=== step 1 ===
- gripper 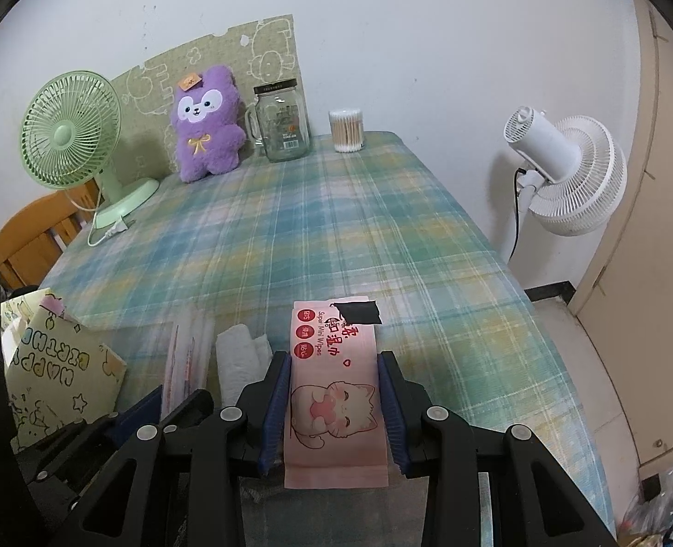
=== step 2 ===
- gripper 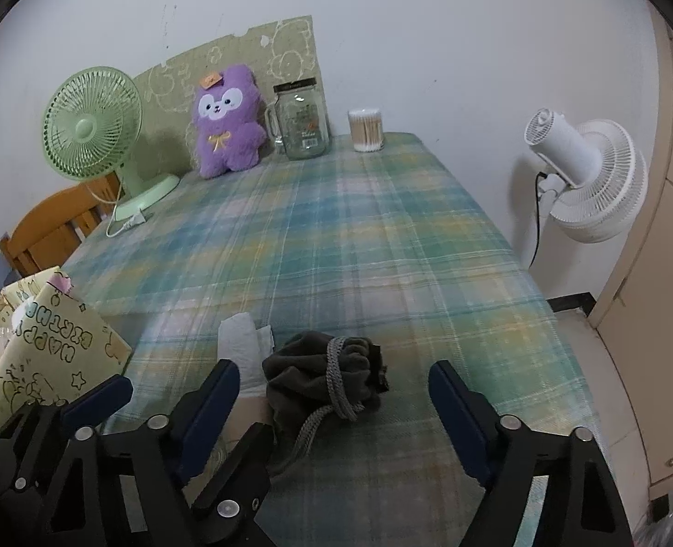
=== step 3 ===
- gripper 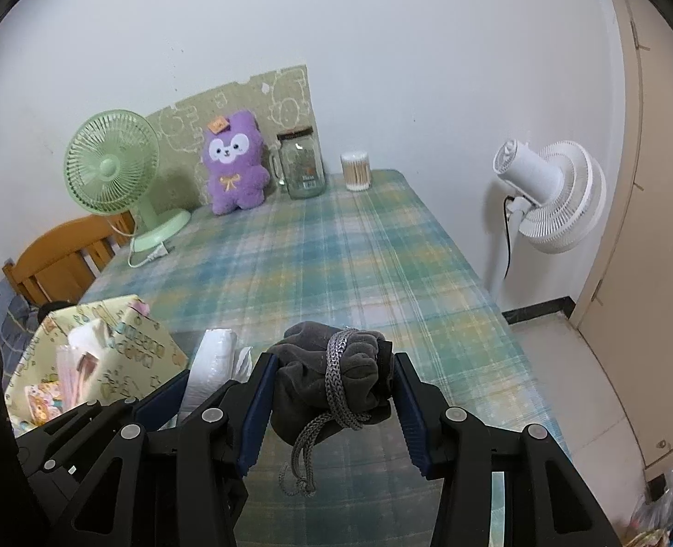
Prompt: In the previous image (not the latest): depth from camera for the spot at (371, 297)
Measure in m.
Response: Approximately 0.200 m.

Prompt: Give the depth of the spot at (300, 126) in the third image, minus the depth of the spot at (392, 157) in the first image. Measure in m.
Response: 0.113 m.

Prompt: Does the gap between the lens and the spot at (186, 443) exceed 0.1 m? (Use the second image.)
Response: No.

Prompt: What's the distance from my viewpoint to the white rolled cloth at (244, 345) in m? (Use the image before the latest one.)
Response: Approximately 0.169 m.

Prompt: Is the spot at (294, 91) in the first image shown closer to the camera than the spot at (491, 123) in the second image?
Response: Yes.

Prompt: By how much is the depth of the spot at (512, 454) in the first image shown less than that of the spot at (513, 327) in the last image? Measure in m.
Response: 1.005 m.

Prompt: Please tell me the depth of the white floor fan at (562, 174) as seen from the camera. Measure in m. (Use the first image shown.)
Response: Approximately 0.407 m.

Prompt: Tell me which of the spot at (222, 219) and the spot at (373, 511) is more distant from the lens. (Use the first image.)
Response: The spot at (222, 219).

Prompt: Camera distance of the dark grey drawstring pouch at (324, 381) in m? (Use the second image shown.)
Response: Approximately 0.121 m.

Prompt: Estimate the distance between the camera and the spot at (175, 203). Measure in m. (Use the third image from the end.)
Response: Approximately 0.409 m.

